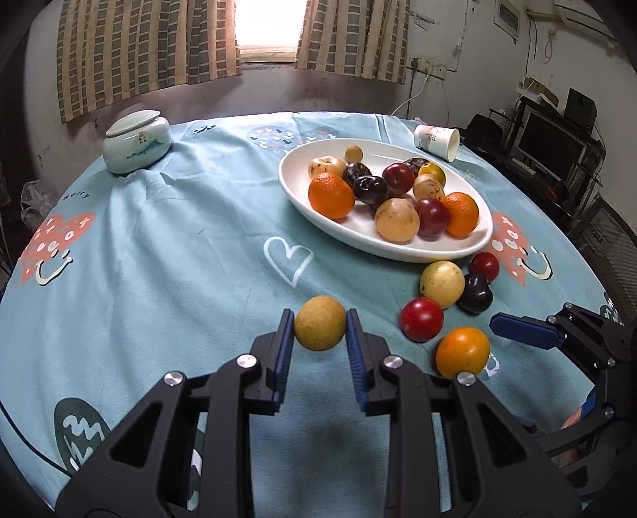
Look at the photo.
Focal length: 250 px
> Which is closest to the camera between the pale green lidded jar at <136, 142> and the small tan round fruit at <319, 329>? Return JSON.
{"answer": "small tan round fruit"}
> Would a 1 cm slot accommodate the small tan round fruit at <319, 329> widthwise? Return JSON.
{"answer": false}
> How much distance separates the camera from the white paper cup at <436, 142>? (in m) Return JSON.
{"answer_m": 0.401}
